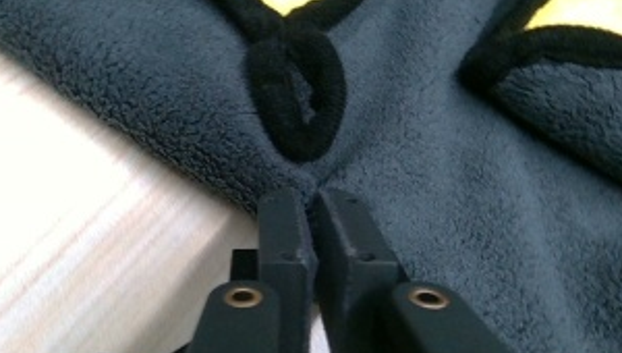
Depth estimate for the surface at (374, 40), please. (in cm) The depth is 14.3 cm.
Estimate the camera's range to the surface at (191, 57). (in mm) Roughly 111 mm from the viewpoint.
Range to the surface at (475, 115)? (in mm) Estimated at 135 mm.
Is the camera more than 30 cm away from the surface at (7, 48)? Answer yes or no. no
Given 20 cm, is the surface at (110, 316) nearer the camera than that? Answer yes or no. yes
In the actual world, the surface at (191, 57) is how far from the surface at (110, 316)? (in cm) About 6.5 cm, straight-line.
